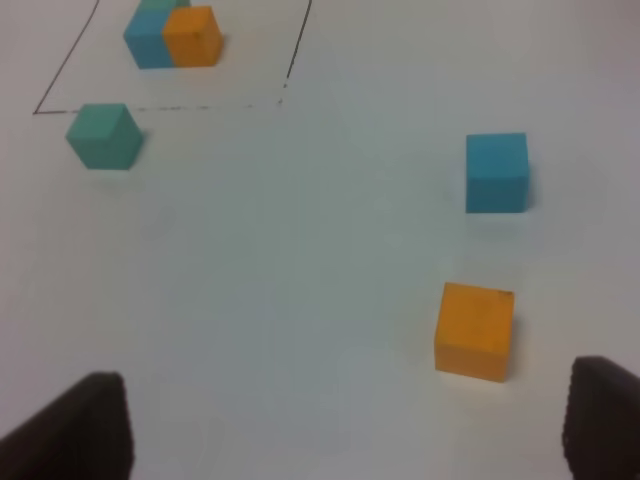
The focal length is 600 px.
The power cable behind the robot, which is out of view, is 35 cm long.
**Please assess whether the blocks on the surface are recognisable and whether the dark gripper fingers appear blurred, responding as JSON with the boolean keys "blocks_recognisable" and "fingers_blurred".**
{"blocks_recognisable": true, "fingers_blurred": true}

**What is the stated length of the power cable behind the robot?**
35 cm

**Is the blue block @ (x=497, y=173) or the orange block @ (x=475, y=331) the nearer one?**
The orange block.

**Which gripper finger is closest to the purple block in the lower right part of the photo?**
The block in the lower right part of the photo is orange rather than purple, and it is closest to the right finger.

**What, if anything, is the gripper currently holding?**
The gripper is not holding anything.

